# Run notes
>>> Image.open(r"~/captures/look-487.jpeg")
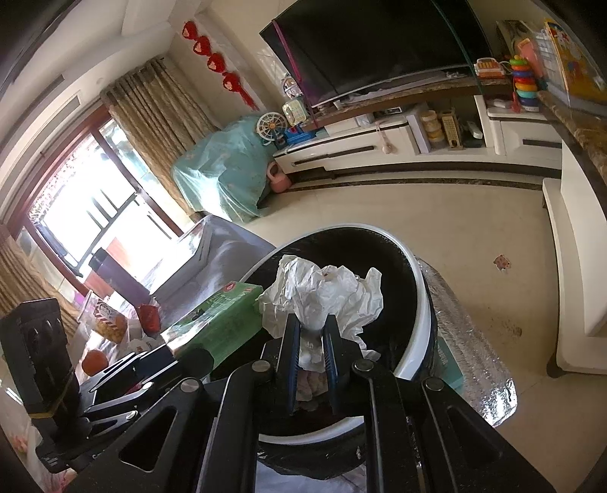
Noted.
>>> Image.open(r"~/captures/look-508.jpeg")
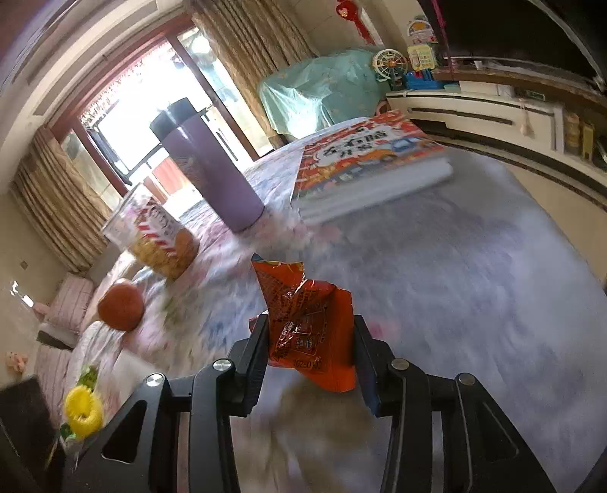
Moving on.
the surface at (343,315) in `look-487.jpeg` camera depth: 13.1 cm
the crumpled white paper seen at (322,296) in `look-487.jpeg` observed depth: 12.8 cm
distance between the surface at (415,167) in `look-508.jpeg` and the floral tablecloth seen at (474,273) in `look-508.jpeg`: 11.2 cm
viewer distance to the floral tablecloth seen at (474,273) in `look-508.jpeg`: 11.5 cm
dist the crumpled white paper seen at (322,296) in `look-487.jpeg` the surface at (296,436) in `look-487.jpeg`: 8.3 cm
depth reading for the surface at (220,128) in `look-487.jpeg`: 233.0 cm
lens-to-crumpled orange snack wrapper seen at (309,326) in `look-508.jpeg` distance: 10.2 cm
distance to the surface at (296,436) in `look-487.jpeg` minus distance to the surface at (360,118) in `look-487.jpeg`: -99.8 cm
